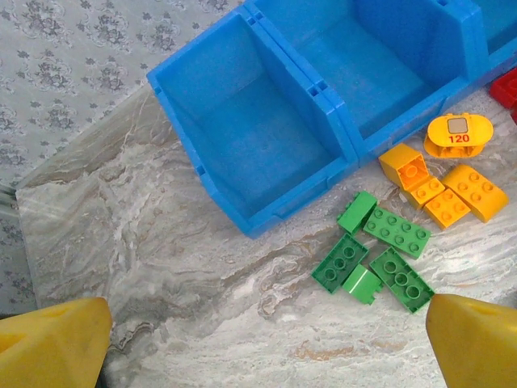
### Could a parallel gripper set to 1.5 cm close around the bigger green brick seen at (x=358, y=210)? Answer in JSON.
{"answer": false}

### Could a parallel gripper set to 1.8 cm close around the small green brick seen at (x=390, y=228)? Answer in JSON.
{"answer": false}

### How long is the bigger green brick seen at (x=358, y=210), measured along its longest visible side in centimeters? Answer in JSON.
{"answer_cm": 4.8}

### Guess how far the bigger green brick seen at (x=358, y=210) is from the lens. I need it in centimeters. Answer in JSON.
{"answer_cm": 35.1}

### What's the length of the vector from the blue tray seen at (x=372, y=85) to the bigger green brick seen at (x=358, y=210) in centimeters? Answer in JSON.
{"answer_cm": 18.6}

